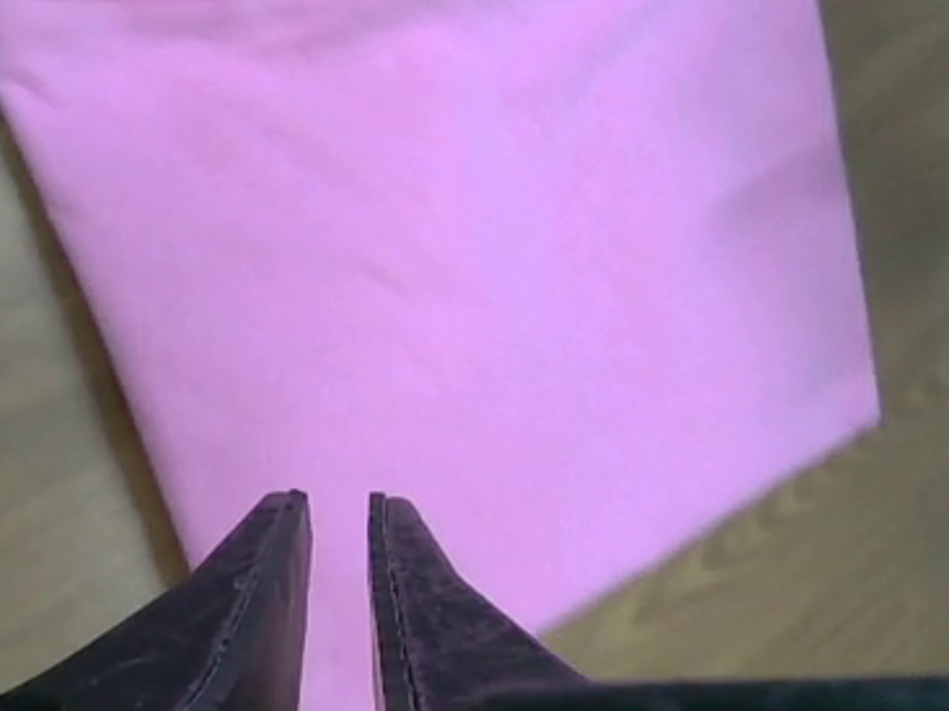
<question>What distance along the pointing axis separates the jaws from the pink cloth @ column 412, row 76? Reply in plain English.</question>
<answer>Depth-wise, along the approach, the pink cloth lies in front of the fingers by 5.3 inches.</answer>
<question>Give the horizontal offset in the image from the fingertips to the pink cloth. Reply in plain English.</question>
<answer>For the fingers to line up with the pink cloth, the hand should shift 0.6 inches to the right.</answer>
